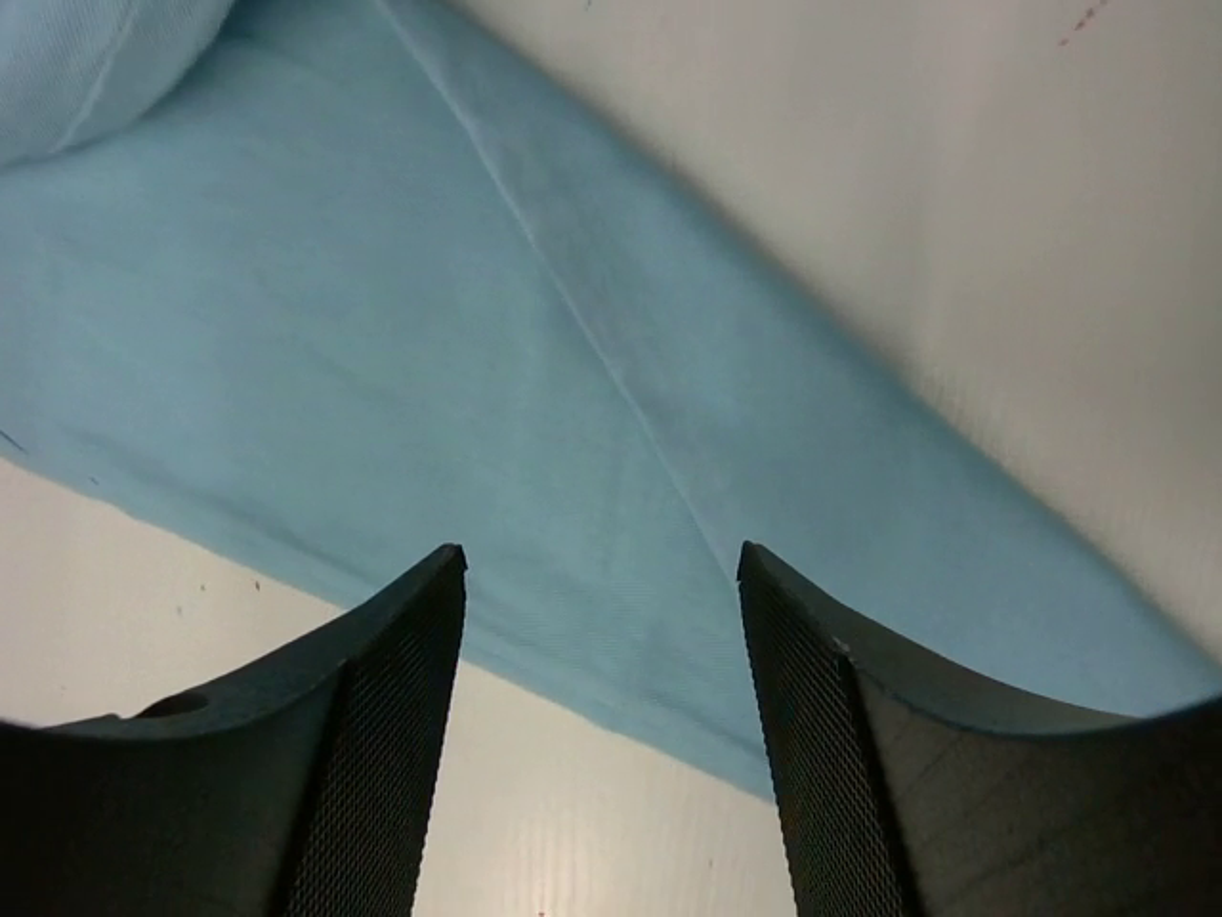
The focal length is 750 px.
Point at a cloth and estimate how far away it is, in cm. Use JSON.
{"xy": [480, 325], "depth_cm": 26.0}
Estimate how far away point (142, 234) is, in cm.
29.7
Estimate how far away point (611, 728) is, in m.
0.271
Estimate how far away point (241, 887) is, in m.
0.064
